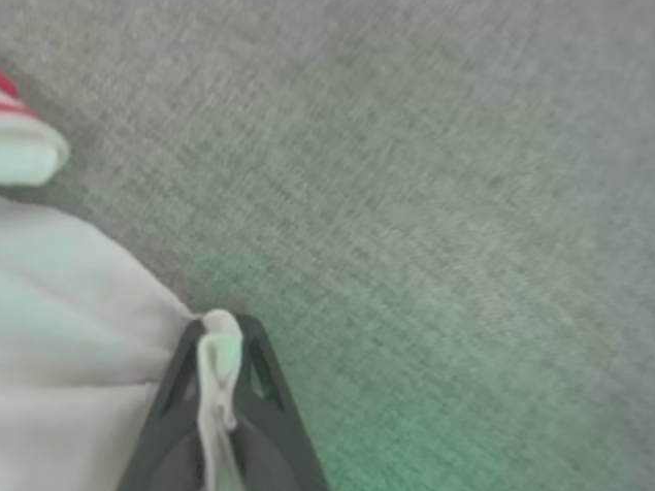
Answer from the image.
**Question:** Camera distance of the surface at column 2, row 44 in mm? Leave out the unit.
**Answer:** 82

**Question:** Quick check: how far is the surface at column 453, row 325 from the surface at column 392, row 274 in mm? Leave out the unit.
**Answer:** 16

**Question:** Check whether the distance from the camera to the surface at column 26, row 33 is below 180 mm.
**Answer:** Yes

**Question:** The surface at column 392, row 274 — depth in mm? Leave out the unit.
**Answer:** 105

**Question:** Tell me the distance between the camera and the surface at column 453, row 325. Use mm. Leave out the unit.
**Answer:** 109

